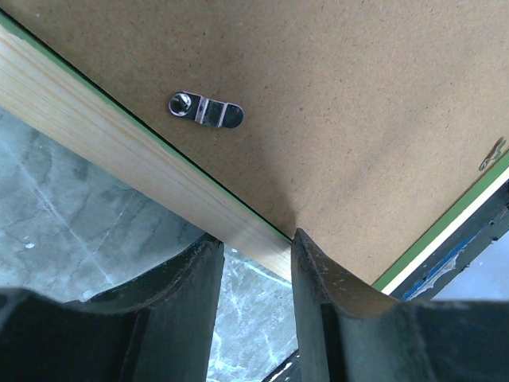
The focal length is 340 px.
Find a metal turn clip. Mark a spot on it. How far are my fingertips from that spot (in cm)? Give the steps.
Where the fingertips would meet: at (256, 233), depth ≈ 14.9 cm
Metal turn clip: at (207, 110), depth ≈ 10.8 cm
Forward = object depth - fingertip depth = 10.8 - 14.9 = -4.1 cm
Right of the fingertips ≈ -1.4 cm
Down from the fingertips ≈ -4.3 cm
Distance = sqrt(forward^2 + right^2 + down^2) = sqrt((-4.1)^2 + (-1.4)^2 + (-4.3)^2) = 6.1 cm
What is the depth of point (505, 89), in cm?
18.5
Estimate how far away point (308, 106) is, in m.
0.127
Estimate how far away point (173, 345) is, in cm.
7.6
